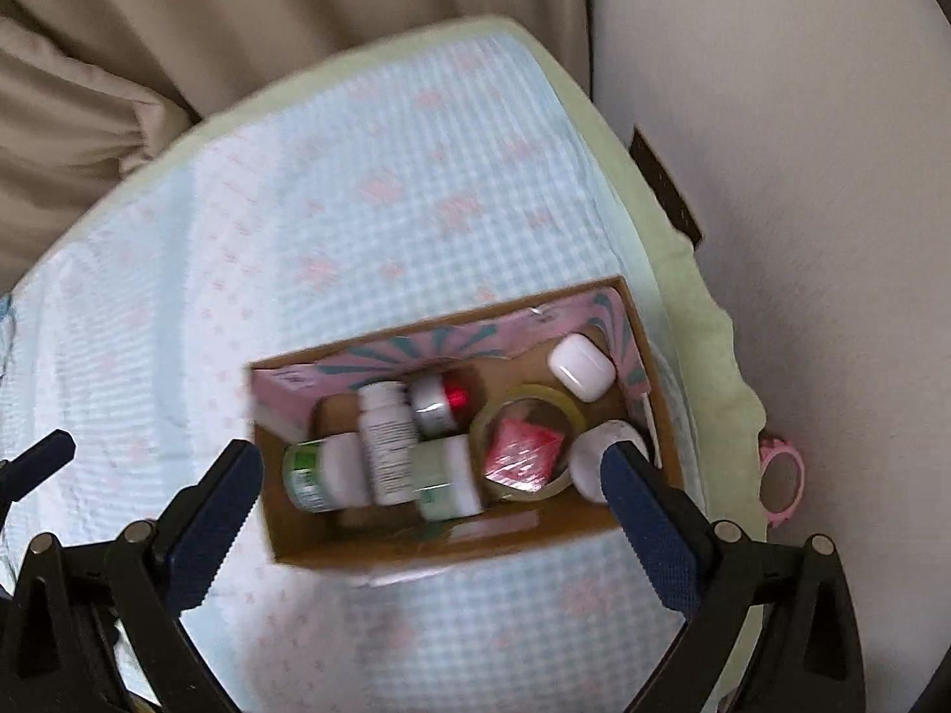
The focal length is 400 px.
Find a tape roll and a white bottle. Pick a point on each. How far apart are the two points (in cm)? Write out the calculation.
Tape roll: pixel (528, 393), depth ≈ 33.5 cm
White bottle: pixel (386, 441), depth ≈ 32.5 cm
Offset across the image ≈ 12.7 cm
Depth offset = 33.5 − 32.5 = 1.0 cm
Straight-line distance = √(offset across the image² + depth offset²) = √(12.7² + 1.0²) = 12.7 cm
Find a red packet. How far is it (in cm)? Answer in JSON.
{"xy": [519, 450], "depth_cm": 25.2}
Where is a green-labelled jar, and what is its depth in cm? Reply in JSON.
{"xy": [311, 473], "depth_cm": 30.7}
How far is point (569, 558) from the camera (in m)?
0.295
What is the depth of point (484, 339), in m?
0.316
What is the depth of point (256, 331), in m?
0.443
